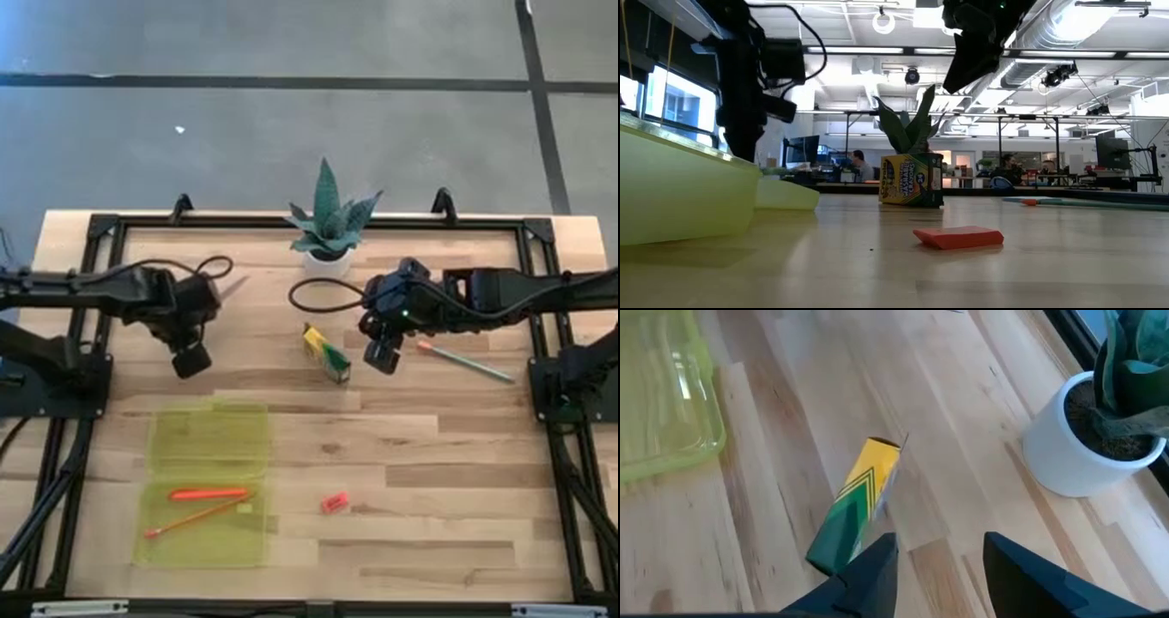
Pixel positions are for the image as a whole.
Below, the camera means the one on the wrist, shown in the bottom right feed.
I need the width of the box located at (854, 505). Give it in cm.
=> around 2.9cm
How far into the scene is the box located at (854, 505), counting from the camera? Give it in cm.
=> around 21.9cm
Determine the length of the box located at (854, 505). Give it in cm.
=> around 10.2cm
